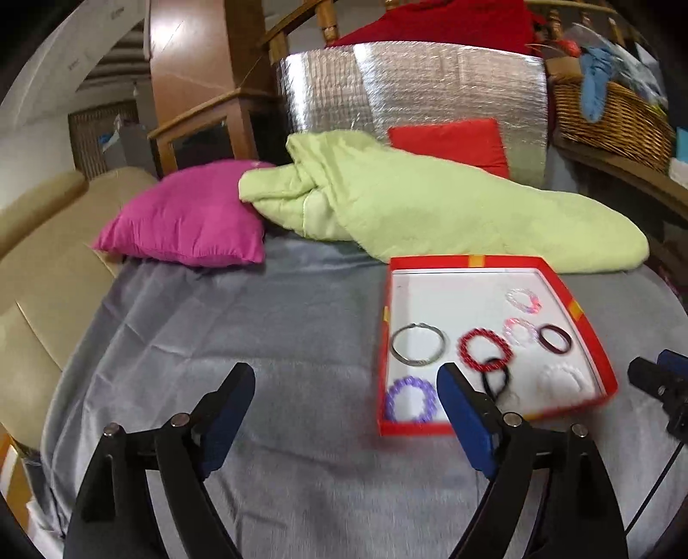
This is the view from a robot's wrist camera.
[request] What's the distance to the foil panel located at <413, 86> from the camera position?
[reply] 68.5cm
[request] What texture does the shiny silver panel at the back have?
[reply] crinkled, with a fine bumpy pattern
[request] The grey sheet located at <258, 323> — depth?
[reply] 37.5cm
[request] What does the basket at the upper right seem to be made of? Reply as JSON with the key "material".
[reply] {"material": "wicker"}
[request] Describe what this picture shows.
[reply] Black gripper fingers reach over a grey cloth where a red-edged white tray holds several bracelets and rings, with pillows, a pale green blanket and household items behind.
